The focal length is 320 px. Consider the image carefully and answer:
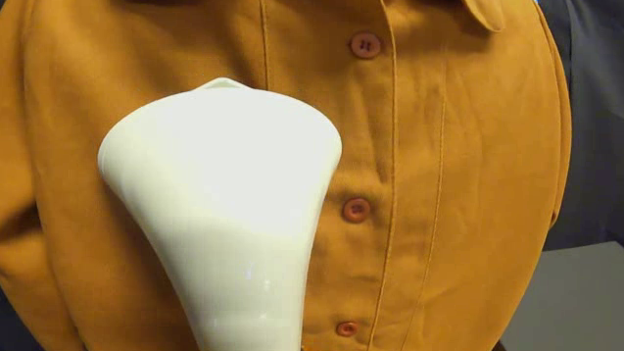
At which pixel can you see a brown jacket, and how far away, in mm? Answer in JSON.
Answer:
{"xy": [81, 118], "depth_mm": 121}

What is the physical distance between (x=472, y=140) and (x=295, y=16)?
129 millimetres

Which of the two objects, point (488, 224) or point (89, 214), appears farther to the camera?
point (488, 224)

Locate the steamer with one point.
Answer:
[227,189]

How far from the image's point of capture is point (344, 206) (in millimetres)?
172

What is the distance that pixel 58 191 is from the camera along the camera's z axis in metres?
0.123

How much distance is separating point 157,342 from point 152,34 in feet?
0.658

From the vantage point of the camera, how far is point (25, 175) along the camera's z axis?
11.8cm

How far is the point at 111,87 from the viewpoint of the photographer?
0.404 ft

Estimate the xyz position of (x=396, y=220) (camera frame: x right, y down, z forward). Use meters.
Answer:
(0.050, 0.028, 0.181)

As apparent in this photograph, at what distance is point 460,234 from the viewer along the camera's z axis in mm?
197

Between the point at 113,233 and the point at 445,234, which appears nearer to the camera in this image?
the point at 113,233

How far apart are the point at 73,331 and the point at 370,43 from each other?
0.270m

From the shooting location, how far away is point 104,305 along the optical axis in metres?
0.140

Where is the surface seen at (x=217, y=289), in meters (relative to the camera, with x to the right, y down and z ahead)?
(-0.031, 0.044, 0.098)

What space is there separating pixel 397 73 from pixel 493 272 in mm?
182

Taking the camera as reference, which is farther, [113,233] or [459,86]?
[459,86]

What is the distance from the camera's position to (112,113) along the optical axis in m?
0.126

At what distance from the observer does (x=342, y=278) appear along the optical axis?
0.185m
